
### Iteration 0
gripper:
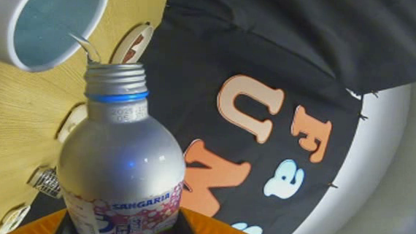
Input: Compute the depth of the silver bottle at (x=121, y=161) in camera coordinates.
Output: 7.6 cm

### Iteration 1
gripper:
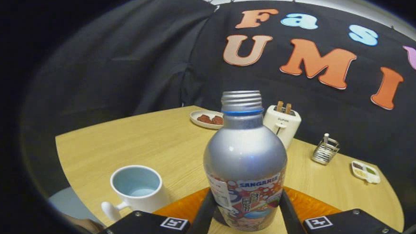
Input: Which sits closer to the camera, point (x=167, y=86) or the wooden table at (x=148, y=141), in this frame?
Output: the wooden table at (x=148, y=141)
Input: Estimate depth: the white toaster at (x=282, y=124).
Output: 43.9 cm
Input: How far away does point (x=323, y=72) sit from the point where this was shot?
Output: 57.7 cm

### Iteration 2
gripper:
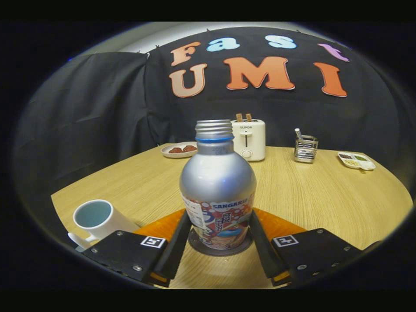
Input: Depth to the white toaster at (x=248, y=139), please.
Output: 41.4 cm
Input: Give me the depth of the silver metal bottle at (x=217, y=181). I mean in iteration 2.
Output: 7.9 cm
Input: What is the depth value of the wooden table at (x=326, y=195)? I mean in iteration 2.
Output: 19.6 cm
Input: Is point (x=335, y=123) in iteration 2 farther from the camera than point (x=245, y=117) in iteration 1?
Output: yep
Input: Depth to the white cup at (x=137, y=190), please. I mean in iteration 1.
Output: 20.6 cm
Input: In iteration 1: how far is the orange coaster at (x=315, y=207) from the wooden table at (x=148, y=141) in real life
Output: 45.3 cm
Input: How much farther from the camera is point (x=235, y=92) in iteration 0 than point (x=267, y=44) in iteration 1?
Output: 25.9 cm
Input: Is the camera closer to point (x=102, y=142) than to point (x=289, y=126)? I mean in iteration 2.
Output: nope
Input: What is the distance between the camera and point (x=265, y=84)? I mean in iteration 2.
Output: 57.2 cm
